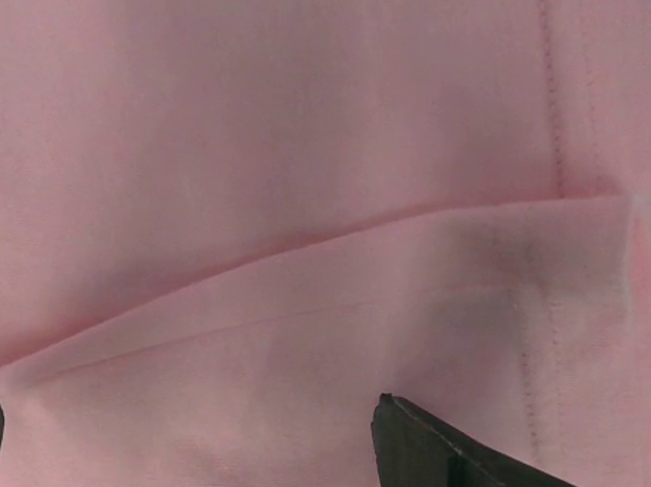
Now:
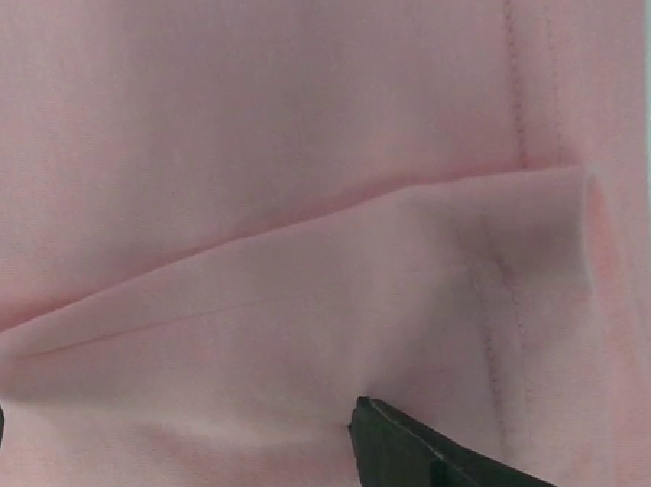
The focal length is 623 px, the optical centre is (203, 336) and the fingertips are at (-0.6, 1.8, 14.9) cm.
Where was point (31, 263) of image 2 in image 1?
[65, 284]
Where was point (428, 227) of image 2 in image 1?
[466, 248]
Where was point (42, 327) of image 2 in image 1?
[77, 343]
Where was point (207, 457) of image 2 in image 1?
[241, 471]
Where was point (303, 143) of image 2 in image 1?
[333, 168]
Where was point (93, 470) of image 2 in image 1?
[129, 484]
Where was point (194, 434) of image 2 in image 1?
[228, 447]
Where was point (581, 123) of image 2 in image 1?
[620, 155]
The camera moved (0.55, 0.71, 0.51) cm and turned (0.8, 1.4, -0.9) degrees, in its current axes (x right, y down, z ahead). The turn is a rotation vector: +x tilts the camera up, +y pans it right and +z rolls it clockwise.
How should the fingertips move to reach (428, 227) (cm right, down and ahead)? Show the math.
Same point in image 1: (466, 248)
Lens distortion: small
Without the rotation = (466, 248) rotated by (-0.8, -1.4, 0.9) degrees = (449, 262)
Shift in y = 262 - 227 = 35 px
Pixels from centre = 262 - 336 = -74 px
Depth = (focal length * move down - pixels from centre * move ahead) / shift = (623 * 0.71 - (-74) * 0.51) / 35 = (442.33 - (-37.74)) / 35 = 480.07 / 35 = 13.7 cm
Right of the camera = (x - centre x) * depth / focal length = (428 - 203) * 13.7 / 623 = 4.9 cm
Down from the camera = (y - centre y) * depth / focal length = (227 - 336) * 13.7 / 623 = -2.4 cm
From the fingertips = (right, down, depth) - fingertips = (4.9, -2.4, 13.7) - (-0.6, 1.8, 14.9) = (5.5, -4.2, -1.2) cm
Between the fingers? no
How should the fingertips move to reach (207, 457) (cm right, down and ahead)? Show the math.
Same point in image 1: (241, 471)
Lens distortion: small
Without the rotation = (241, 471) rotated by (-0.8, -1.4, 0.9) degrees = (224, 480)
Shift in y = 480 - 457 = 23 px
Pixels from centre = 480 - 336 = 144 px
Depth = (focal length * move down - pixels from centre * move ahead) / shift = (623 * 0.71 - 144 * 0.51) / 23 = (442.33 - 73.44) / 23 = 368.89 / 23 = 16.0 cm
Right of the camera = (x - centre x) * depth / focal length = (207 - 203) * 16.0 / 623 = 0.1 cm
Down from the camera = (y - centre y) * depth / focal length = (457 - 336) * 16.0 / 623 = 3.1 cm
From the fingertips = (right, down, depth) - fingertips = (0.1, 3.1, 16.0) - (-0.6, 1.8, 14.9) = (0.7, 1.3, 1.1) cm
Between the fingers? maybe
